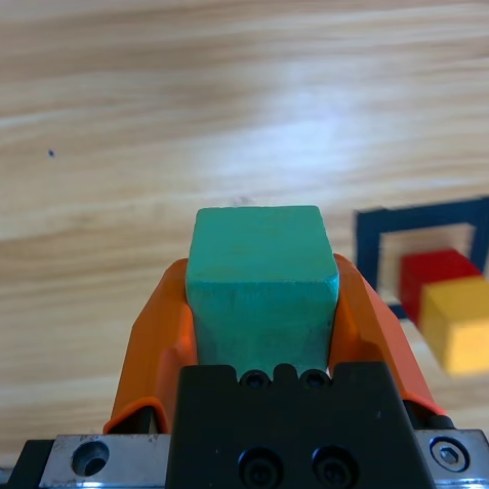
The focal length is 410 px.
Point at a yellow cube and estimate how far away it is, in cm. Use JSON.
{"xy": [470, 325], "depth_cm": 22.3}
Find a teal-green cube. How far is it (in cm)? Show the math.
Position in the image: (261, 274)
Edges: (187, 293), (337, 290)
Apparent span = √((337 - 187)² + (293 - 290)²) = 150 px
True span ≈ 4.0 cm
Distance from the camera = focal length · true span / apparent span = 410 · 4.0 / 150 = 10.9 cm
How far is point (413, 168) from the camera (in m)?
0.258
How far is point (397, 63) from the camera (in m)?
0.226
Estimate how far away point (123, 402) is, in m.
0.086
